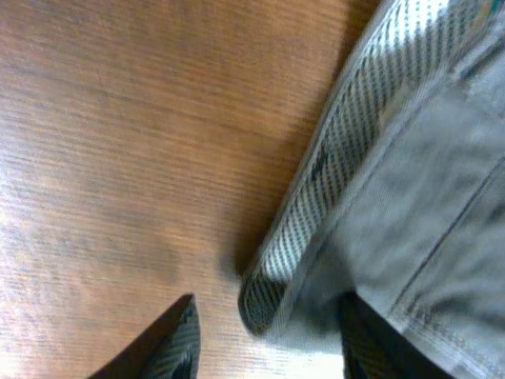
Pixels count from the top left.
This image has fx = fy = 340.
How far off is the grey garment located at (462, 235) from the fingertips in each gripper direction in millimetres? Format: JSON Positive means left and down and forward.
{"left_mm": -58, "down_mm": -15, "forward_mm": 15}
